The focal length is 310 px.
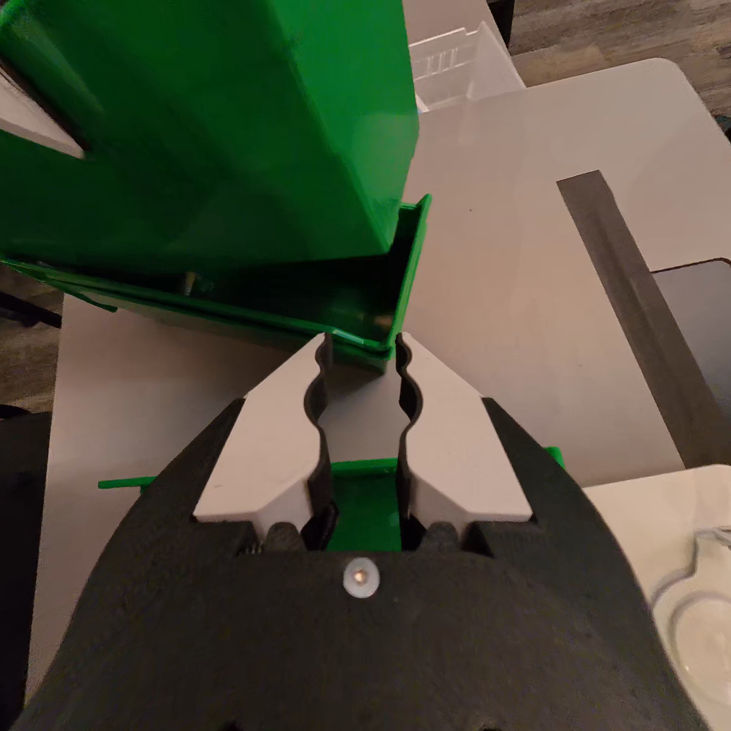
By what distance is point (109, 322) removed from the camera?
33.8cm

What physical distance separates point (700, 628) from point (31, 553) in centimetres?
56.2

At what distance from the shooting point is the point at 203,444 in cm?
7.7

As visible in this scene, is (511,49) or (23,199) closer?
(23,199)

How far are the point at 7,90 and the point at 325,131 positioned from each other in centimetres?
9.8

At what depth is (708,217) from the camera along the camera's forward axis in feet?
1.017

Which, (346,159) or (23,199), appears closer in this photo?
(346,159)

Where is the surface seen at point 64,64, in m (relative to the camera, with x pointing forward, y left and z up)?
(0.083, 0.081, 0.081)

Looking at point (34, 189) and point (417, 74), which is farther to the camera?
point (417, 74)

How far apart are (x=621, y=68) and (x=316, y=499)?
58.5 cm

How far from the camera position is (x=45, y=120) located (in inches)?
3.85

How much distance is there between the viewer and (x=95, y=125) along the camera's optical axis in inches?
3.82

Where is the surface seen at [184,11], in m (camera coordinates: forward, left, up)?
(0.062, 0.037, 0.071)

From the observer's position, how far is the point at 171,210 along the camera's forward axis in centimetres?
12.7

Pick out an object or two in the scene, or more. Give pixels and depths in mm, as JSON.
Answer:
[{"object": "dark strip", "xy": [632, 316], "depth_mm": 291}]

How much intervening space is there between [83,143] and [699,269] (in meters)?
0.462

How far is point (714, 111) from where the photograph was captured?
1.339 m

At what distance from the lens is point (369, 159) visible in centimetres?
10.2
